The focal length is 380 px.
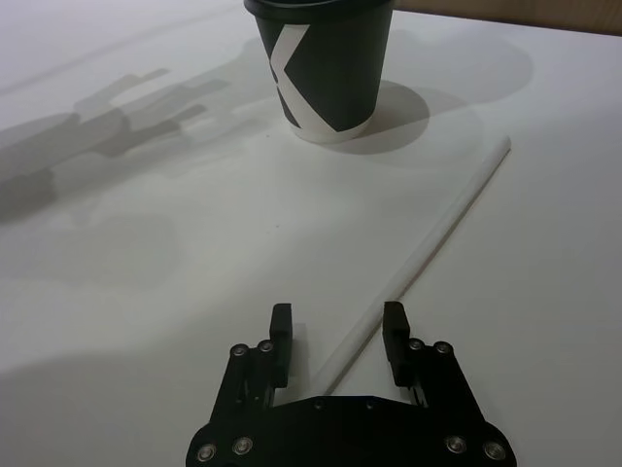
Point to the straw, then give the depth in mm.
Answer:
(437, 233), 213 mm

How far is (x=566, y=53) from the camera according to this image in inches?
12.25

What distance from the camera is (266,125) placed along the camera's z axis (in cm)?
28.7

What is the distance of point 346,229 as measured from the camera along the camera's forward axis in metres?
0.222

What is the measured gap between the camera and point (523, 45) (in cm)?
32.4

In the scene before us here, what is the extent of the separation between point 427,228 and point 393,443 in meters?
0.138

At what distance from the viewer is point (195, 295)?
0.203 meters

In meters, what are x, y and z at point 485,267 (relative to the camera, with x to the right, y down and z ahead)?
(0.090, 0.017, 0.198)

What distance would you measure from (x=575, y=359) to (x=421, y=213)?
0.102 m

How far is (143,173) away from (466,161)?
0.219 meters

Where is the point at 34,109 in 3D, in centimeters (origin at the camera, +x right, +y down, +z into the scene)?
(-24.5, -10.9, 33.3)

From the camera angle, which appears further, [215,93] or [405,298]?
[215,93]

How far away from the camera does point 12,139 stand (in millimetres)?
308

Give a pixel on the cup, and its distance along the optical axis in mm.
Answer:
[326, 68], 213 mm

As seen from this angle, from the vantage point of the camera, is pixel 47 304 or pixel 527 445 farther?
pixel 47 304

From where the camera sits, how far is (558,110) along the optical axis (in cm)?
27.0

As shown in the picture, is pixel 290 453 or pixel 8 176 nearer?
pixel 290 453

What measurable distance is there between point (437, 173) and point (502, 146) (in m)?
0.052

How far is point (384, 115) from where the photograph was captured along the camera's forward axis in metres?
0.282
